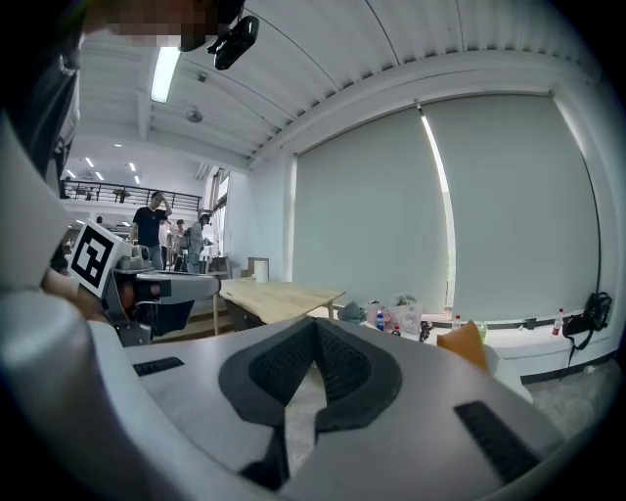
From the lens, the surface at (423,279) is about 110.5 centimetres away.
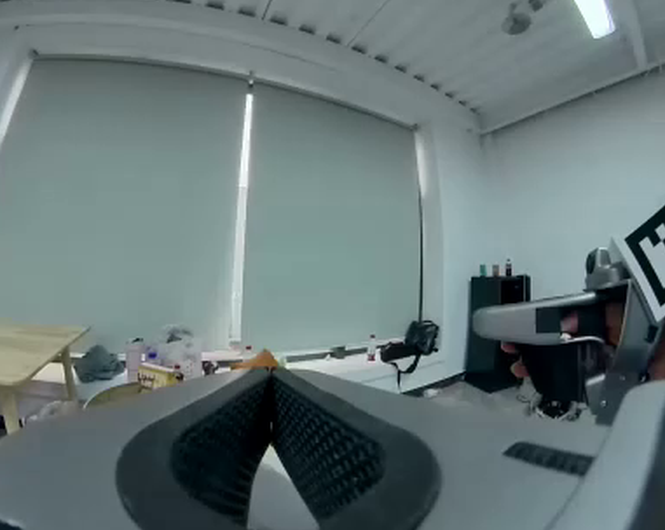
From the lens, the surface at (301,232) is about 187.5 centimetres away.
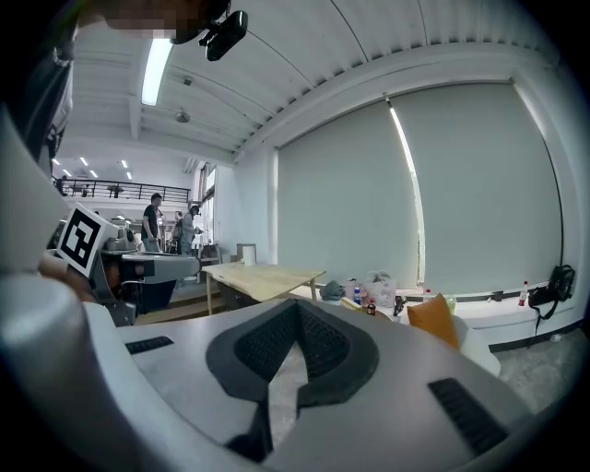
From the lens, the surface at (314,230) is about 172.5 centimetres away.
